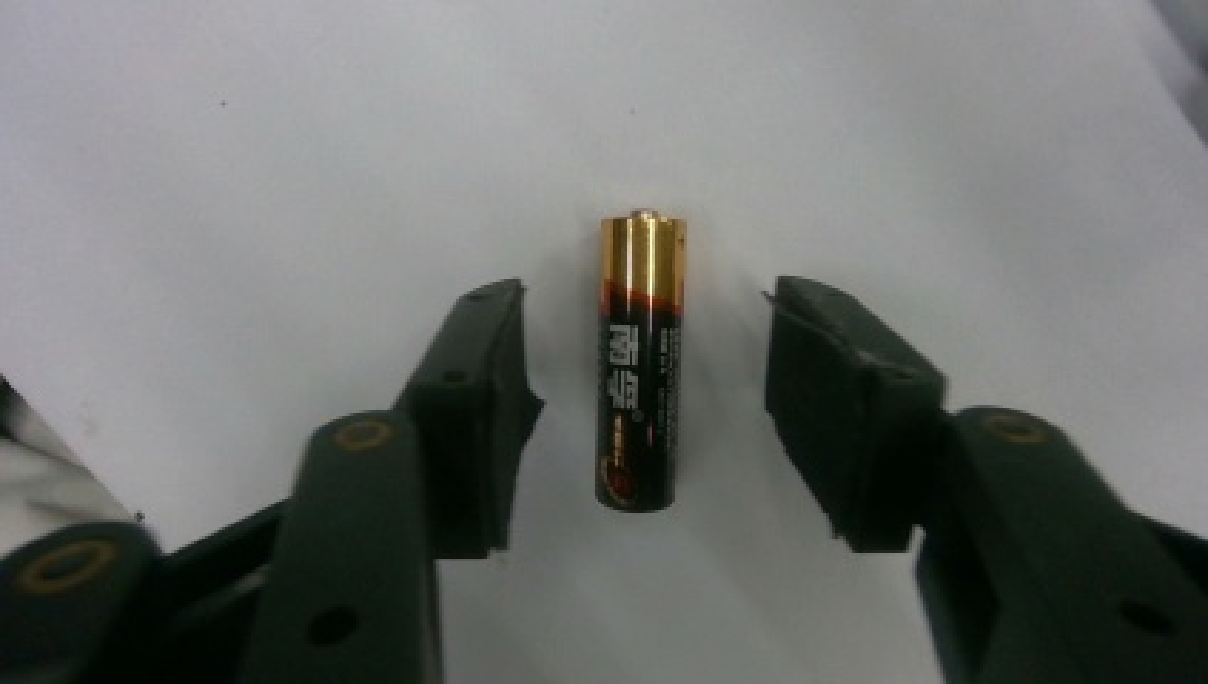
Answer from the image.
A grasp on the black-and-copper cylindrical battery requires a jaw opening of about 0.5 in.
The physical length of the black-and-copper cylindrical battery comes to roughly 2.0 in.
